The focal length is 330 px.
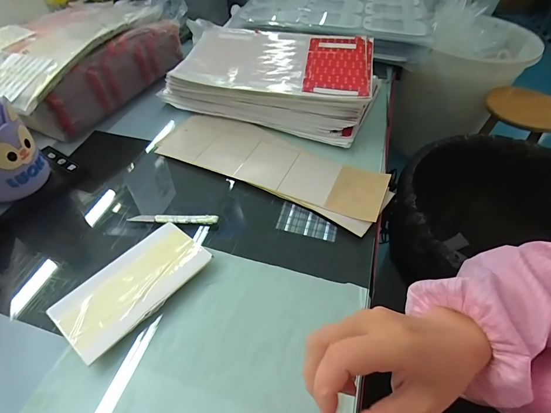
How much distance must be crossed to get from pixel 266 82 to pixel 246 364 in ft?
1.310

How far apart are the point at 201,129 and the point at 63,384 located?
1.267 feet

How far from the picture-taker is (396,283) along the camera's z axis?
0.716m

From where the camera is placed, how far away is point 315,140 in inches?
20.10

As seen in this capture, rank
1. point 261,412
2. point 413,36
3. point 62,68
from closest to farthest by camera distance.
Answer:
1. point 261,412
2. point 62,68
3. point 413,36

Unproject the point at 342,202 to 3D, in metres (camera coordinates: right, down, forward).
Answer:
(0.086, -0.005, 0.420)

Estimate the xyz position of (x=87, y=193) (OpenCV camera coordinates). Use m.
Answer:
(-0.322, -0.022, 0.558)

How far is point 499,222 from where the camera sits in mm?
1001

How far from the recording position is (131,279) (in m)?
0.345

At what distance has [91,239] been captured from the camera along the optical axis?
1.822 feet

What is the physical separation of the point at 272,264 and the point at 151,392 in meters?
0.168

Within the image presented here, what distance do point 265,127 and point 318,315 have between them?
31.7 cm

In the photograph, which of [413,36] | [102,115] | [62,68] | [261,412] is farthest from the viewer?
[413,36]

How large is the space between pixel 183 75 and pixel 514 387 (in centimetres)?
52.7

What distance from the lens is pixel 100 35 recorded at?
0.518 meters

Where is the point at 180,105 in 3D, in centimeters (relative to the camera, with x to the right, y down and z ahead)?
(-16.4, -17.3, 56.1)

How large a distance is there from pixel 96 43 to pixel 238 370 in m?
0.524

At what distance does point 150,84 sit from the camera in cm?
61.4

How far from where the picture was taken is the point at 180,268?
353 mm

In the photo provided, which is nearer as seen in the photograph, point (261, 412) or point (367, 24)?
point (261, 412)

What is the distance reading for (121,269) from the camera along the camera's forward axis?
13.84 inches

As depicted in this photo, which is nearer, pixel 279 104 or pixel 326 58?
pixel 279 104

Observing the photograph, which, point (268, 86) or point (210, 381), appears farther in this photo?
point (268, 86)
